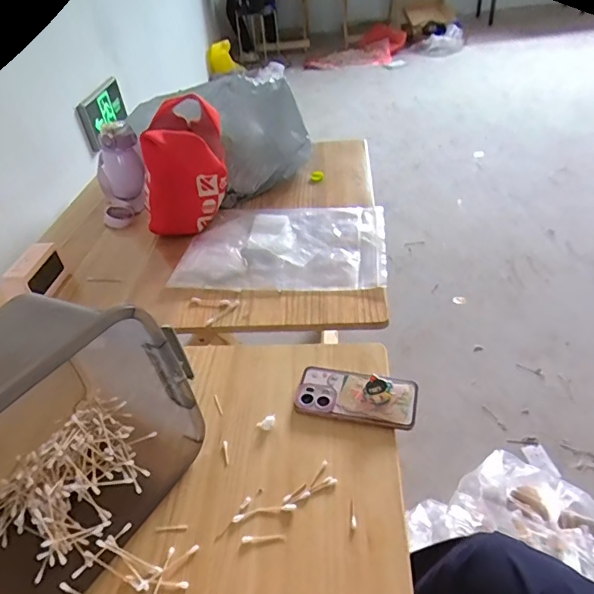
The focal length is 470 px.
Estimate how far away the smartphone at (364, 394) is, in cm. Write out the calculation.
Edges: (297, 386), (417, 407)
Physical size across the line of sight ≈ 16.8 cm
Size in the image = √((417 - 297)² + (407 - 386)²) = 122 px
Distance from the camera = focal length · physical size / size in the image = 470 · 16.8 / 122 = 64.7 cm
